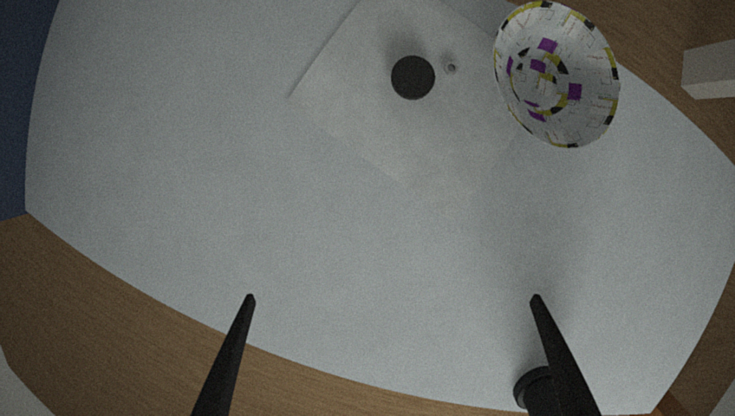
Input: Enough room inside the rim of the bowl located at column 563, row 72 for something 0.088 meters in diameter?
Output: yes
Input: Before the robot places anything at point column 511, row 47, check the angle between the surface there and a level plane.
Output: 55 deg
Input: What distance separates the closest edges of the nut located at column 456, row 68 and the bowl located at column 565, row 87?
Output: 0.057 meters
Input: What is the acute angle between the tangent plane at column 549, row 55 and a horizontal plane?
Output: 55 deg
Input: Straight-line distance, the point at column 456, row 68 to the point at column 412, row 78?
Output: 0.060 meters
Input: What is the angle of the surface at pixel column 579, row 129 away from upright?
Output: 35 deg
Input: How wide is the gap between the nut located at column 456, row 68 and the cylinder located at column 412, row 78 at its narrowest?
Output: 0.016 meters
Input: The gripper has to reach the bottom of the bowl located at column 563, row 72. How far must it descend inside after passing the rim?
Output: 0.075 meters
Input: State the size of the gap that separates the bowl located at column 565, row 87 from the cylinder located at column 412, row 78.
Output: 0.076 meters
